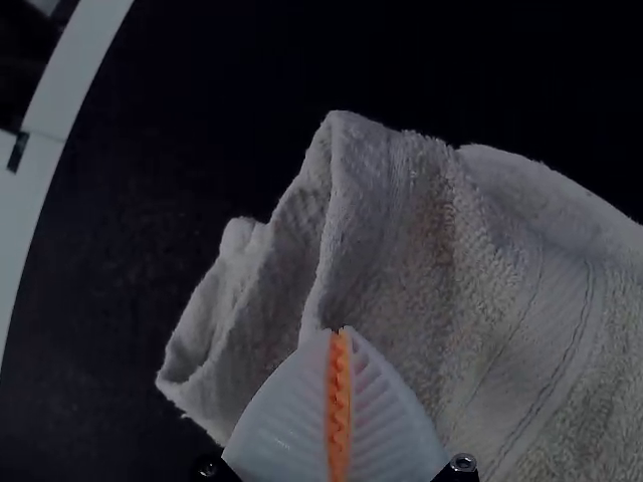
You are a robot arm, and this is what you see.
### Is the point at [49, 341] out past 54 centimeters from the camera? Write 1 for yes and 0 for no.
0

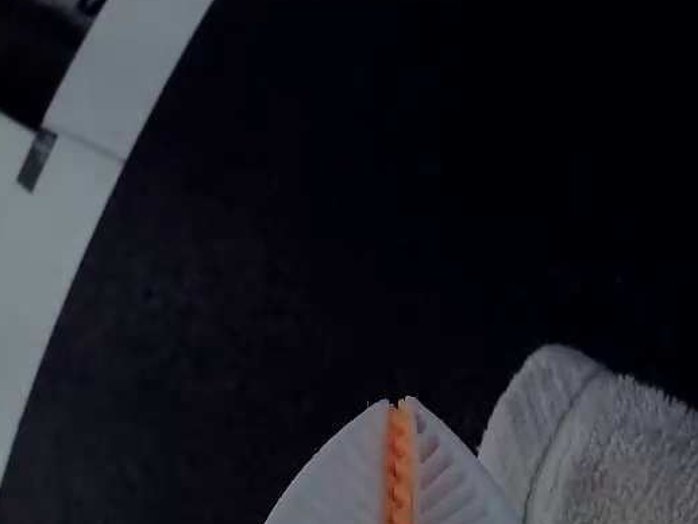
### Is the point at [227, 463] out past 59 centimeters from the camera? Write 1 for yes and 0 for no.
0

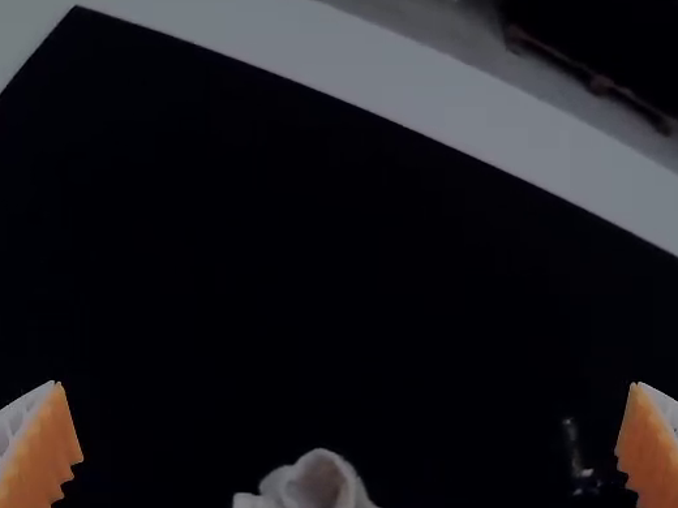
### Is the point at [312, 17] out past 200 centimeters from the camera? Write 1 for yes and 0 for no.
0

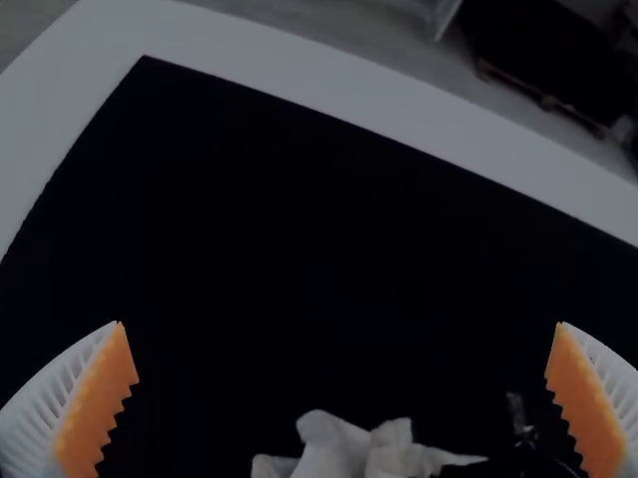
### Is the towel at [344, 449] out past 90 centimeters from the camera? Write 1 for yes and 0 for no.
0

